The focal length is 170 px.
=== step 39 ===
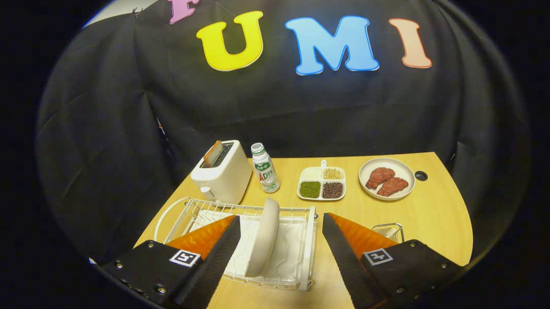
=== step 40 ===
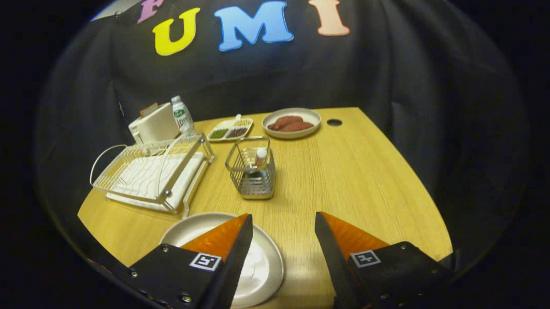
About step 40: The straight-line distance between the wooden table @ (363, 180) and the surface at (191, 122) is 596 mm.
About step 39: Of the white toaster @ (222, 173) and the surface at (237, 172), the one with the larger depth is the surface at (237, 172).
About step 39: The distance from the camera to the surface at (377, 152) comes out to 712 mm.
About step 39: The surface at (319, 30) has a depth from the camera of 435 mm.
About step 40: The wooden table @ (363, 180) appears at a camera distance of 313 mm.
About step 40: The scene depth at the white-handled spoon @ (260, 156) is 276 mm.
